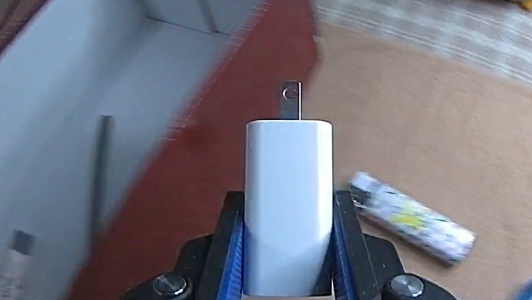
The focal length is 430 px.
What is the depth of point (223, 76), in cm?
20.7
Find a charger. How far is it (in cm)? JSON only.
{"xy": [290, 189], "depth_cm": 10.8}
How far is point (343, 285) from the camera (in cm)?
8.4
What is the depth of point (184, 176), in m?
0.199
